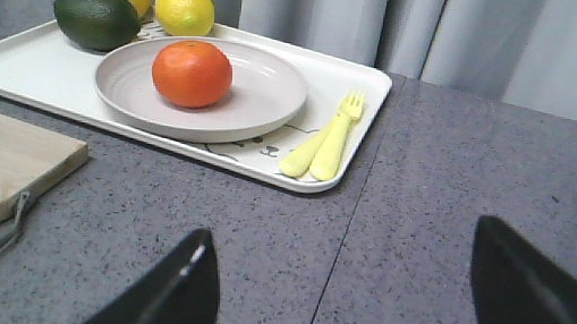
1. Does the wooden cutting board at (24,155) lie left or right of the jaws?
Easy: left.
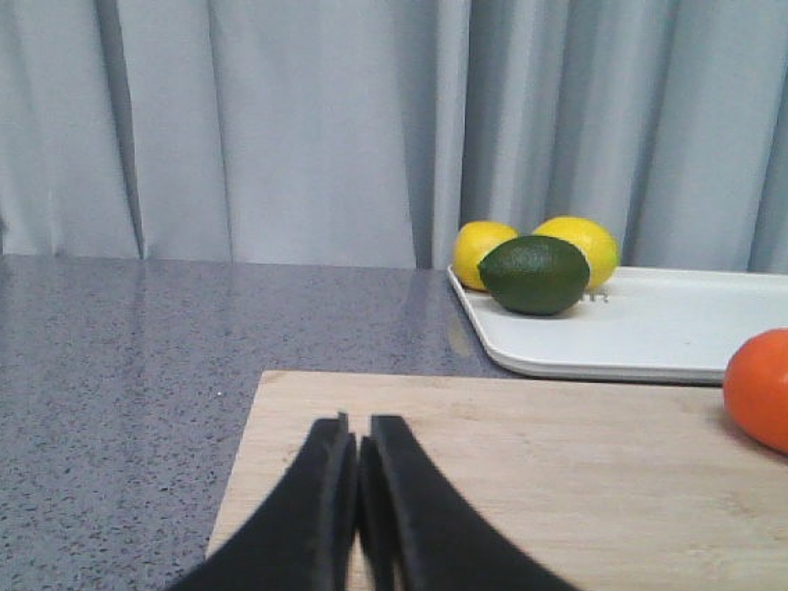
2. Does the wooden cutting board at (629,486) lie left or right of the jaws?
Easy: right.
